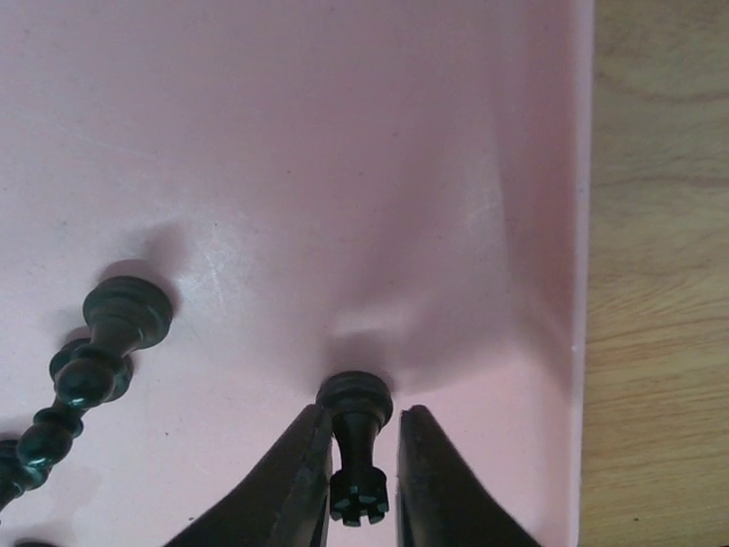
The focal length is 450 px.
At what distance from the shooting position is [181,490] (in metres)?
0.12

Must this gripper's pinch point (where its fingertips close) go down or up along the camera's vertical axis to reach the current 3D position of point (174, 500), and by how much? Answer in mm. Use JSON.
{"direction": "down", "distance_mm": 31}

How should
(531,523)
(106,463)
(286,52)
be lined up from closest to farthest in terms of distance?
1. (286,52)
2. (106,463)
3. (531,523)

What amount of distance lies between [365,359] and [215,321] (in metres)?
0.03

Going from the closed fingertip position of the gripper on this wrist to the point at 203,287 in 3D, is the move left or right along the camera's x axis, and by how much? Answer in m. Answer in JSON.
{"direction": "left", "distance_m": 0.032}

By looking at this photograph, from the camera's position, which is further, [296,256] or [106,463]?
[106,463]

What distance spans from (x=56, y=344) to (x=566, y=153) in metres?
0.11

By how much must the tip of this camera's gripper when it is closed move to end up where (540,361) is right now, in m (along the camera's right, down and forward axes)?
(0.038, -0.014, 0.003)

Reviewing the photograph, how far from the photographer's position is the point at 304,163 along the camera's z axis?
7.3 cm

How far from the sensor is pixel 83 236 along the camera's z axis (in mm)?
79

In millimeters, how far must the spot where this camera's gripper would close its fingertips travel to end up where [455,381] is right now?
23

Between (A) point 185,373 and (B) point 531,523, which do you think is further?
(B) point 531,523

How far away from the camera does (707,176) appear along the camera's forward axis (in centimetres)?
7.9

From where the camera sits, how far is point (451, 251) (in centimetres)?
8.3

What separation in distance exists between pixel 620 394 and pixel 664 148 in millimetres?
63

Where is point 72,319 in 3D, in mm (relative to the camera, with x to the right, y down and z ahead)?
(-59, 9, 89)

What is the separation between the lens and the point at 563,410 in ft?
0.34

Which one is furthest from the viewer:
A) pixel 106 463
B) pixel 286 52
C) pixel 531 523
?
pixel 531 523

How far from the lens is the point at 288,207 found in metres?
0.08

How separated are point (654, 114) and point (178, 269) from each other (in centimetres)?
8.7

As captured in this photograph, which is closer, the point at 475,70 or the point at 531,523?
the point at 475,70

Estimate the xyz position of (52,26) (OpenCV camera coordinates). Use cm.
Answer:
(-4.3, -3.4, 6.2)

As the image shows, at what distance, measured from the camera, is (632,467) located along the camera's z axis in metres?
0.13

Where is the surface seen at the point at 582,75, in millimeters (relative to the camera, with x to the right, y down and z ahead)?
(33, -30, 67)

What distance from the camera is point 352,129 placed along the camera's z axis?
0.07 m

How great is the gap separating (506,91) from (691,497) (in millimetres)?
144
